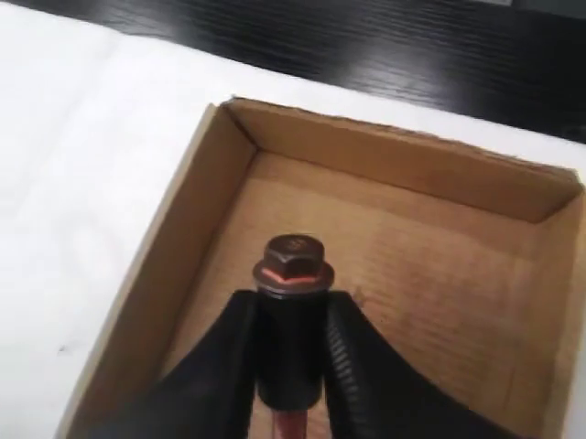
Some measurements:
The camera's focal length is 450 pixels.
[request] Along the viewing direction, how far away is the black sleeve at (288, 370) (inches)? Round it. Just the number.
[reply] 4
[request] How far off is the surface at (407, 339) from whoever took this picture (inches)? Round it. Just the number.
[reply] 7
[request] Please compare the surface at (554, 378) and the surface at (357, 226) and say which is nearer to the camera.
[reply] surface at (554, 378)
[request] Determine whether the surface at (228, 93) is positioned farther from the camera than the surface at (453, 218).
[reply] yes
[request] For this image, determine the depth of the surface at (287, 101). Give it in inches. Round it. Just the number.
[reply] 10
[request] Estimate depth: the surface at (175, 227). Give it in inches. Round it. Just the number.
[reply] 8
